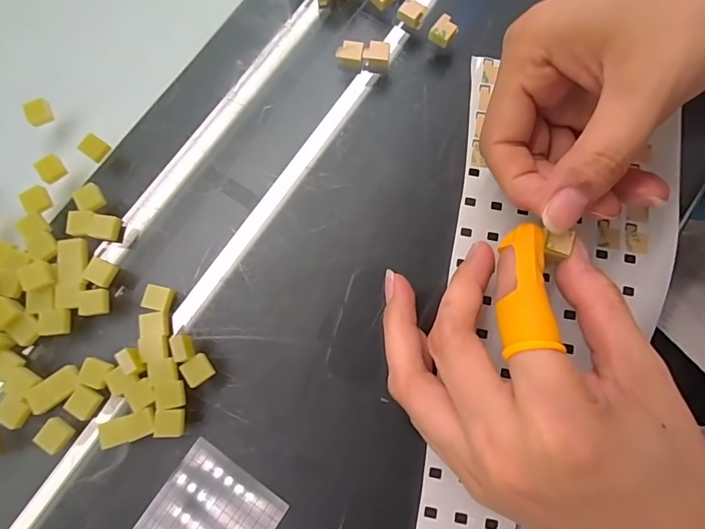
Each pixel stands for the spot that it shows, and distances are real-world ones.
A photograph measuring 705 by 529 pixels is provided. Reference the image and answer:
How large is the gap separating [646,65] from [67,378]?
0.240 meters

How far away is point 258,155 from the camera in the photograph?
961 millimetres

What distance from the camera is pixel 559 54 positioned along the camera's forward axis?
0.149 meters

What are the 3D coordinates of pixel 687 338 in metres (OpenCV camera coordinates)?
(0.239, 0.053, 0.305)

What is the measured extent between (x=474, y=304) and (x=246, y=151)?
87.6 centimetres

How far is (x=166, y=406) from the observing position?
0.571ft

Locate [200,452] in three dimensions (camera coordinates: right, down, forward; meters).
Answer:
(-0.771, 0.951, 2.170)

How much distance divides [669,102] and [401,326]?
115 mm

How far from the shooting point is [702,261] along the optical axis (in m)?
0.339

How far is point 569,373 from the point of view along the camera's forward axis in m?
0.129

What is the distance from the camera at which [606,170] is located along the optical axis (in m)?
0.141

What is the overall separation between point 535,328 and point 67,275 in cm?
19.0

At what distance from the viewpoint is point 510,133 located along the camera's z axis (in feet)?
0.536

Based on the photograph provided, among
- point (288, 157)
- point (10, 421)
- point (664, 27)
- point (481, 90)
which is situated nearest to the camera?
point (664, 27)

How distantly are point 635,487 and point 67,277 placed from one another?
0.724 ft

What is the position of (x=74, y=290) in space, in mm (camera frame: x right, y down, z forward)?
(-120, 11, 185)

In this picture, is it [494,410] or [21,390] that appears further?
[21,390]

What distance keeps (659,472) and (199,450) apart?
2.385 meters

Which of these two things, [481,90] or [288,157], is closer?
[481,90]

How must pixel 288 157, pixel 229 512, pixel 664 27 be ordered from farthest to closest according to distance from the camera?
pixel 229 512 > pixel 288 157 > pixel 664 27

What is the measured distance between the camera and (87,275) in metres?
0.186

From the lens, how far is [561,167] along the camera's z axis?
149 millimetres
